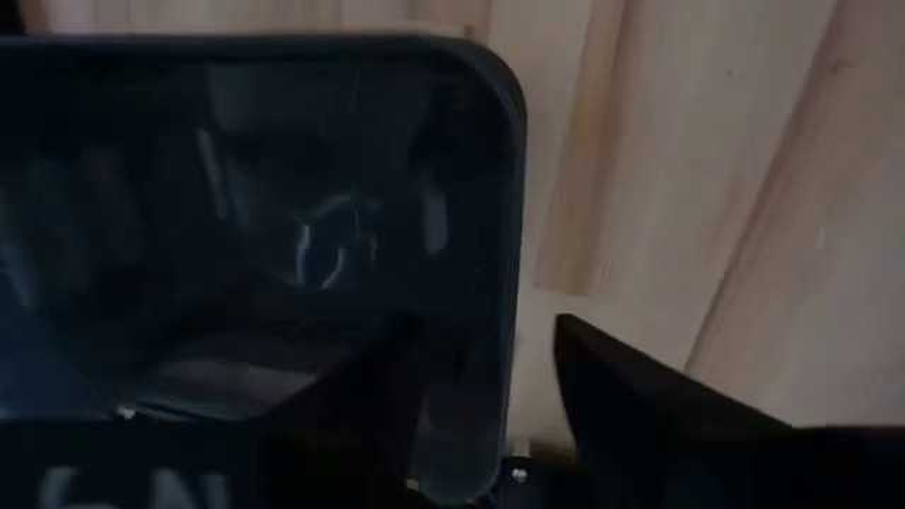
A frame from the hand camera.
Operator: Check whether the top basket near <255, 212> sits less than 10 inches away from the jaw tips.
Robot: Yes
